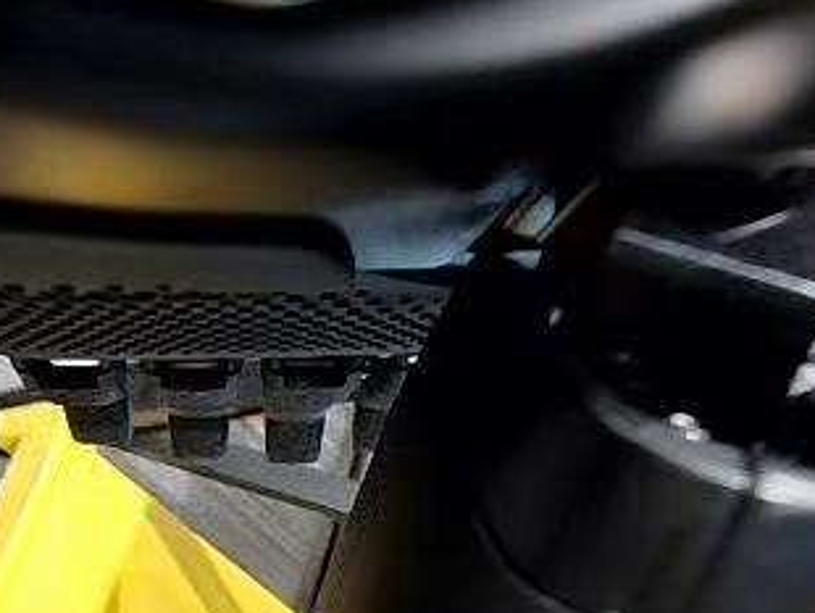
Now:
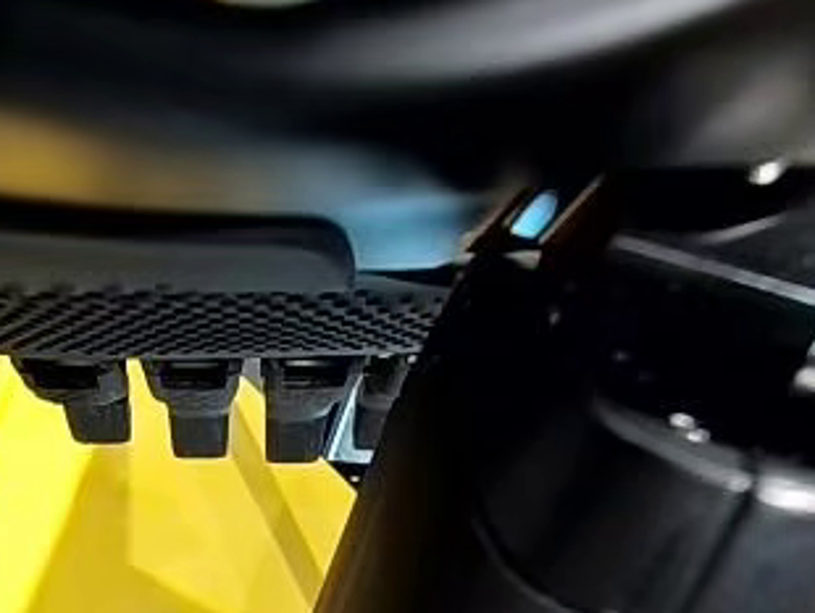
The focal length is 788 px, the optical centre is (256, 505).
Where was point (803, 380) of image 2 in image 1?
on the gripper
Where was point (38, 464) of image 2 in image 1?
out of view
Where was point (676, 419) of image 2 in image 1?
on the gripper
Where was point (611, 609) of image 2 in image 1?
on the gripper
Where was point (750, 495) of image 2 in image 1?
on the gripper
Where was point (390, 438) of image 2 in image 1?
on the gripper
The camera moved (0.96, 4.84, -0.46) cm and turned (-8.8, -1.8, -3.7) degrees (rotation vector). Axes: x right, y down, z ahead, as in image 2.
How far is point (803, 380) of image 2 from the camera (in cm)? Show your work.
Same point in image 1: it moves with the camera, so can't triangulate
Depth by eye: about 5.6 cm
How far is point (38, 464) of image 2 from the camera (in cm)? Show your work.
Same point in image 1: out of view, so can't triangulate
Depth by eye: about 52.8 cm
